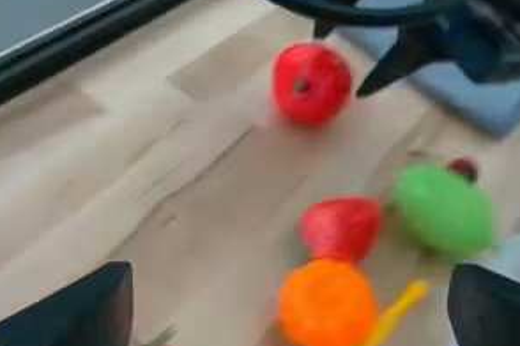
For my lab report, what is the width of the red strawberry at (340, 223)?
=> 45 millimeters
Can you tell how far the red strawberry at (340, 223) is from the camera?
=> 329 millimeters
